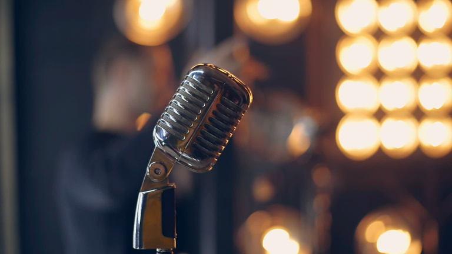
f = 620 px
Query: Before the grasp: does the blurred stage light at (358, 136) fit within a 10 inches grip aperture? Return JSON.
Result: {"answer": true}
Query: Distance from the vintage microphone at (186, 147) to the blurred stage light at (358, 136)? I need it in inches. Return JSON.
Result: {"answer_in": 34.7}
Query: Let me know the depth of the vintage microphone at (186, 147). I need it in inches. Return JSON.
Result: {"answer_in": 23.9}
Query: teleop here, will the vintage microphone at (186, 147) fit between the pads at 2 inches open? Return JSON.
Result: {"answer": false}
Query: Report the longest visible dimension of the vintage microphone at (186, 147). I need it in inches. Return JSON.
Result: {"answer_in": 7.6}
